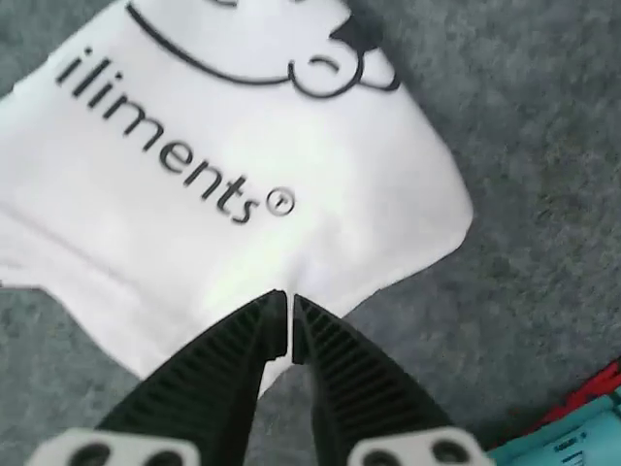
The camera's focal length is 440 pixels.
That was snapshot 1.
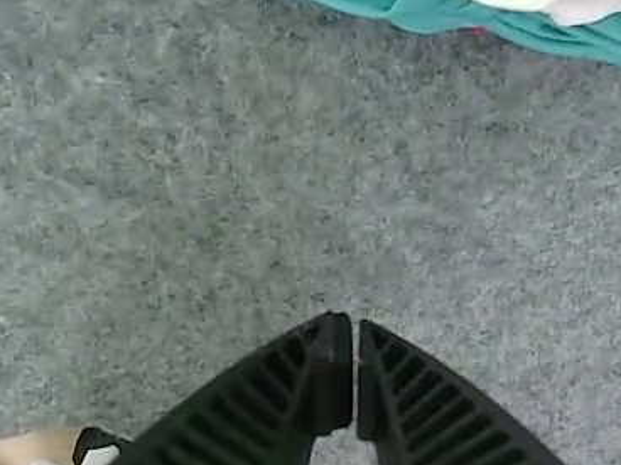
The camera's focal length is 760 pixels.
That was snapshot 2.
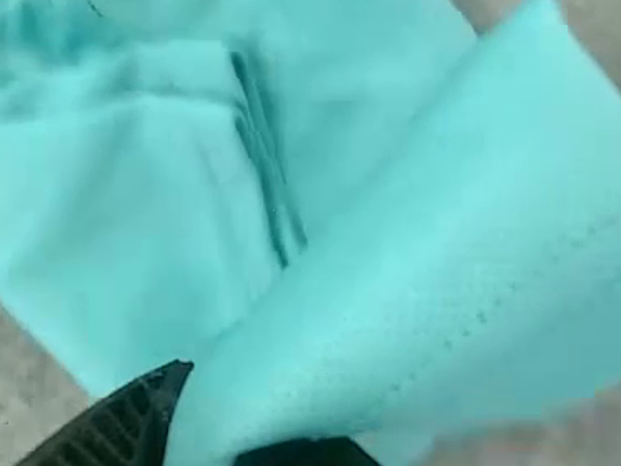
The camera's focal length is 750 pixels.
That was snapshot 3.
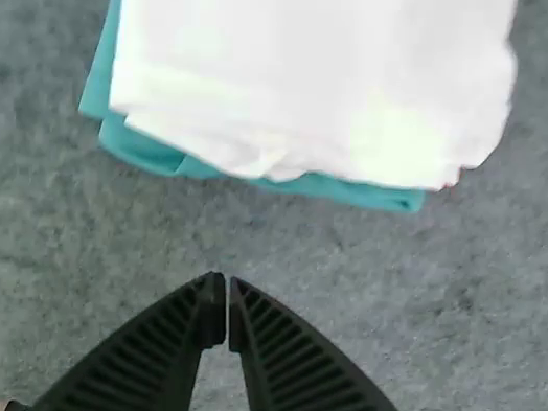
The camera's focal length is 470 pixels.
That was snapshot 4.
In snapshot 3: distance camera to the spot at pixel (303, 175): 177 millimetres
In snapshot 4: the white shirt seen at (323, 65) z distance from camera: 170 millimetres
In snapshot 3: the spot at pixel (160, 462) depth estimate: 116 millimetres
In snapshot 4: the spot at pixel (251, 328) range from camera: 109 millimetres
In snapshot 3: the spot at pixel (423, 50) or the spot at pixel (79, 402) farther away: the spot at pixel (79, 402)
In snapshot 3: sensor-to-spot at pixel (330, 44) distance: 171 millimetres
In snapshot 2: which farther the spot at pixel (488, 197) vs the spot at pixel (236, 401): the spot at pixel (488, 197)
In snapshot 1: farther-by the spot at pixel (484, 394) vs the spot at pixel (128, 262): 38 millimetres
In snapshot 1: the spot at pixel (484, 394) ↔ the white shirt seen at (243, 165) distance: 173 millimetres
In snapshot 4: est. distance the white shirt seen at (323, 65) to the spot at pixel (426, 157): 51 millimetres
